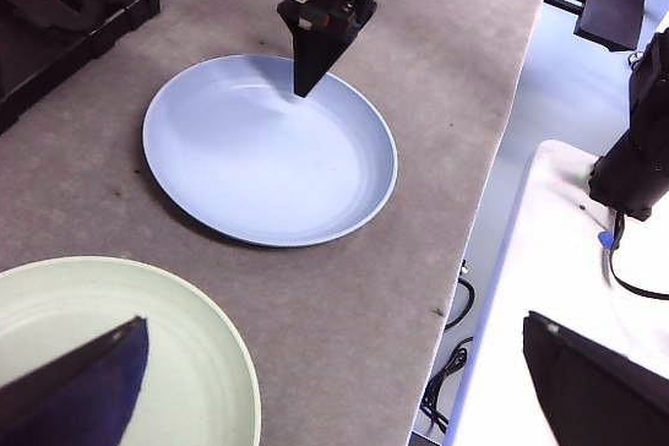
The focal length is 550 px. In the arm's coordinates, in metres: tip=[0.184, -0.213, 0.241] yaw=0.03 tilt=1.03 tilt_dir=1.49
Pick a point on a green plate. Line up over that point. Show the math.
Green plate: pixel (58, 330)
Going straight down, the gripper lands: below the picture
Error right in the picture ~ -0.133 m
Error up in the picture ~ 0.103 m
Picture right, in the arm's axes = (cos(yaw), sin(yaw)) = (cos(0.03), sin(0.03)) = (1.000, 0.030)
Picture up, in the arm's axes = (-sin(yaw), cos(yaw)) = (-0.030, 1.000)
Move = error right * picture right + error up * picture up = -0.133 * (1.000, 0.030) + 0.103 * (-0.030, 1.000) = (-0.136, 0.099) m
New position = tip + move = (0.184, -0.213) + (-0.136, 0.099) = (0.048, -0.114) m
Distance to move = sqrt((-0.136)**2 + 0.099**2) = 0.168 m
Lined up before the move (within 0.02 m)? 0.168 >= 0.02, so no
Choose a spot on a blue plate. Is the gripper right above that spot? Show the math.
Blue plate: pixel (260, 158)
Going straight down, the gripper lands: below the picture
Error right in the picture ~ -0.025 m
Error up in the picture ~ 0.267 m
Picture right, in the arm's axes = (cos(yaw), sin(yaw)) = (cos(0.03), sin(0.03)) = (1.000, 0.030)
Picture up, in the arm's axes = (-sin(yaw), cos(yaw)) = (-0.030, 1.000)
Move = error right * picture right + error up * picture up = -0.025 * (1.000, 0.030) + 0.267 * (-0.030, 1.000) = (-0.033, 0.266) m
New position = tip + move = (0.184, -0.213) + (-0.033, 0.266) = (0.151, 0.053) m
Distance to move = sqrt((-0.033)**2 + 0.266**2) = 0.268 m
Lined up (within 0.02 m)? 0.268 >= 0.02, so no
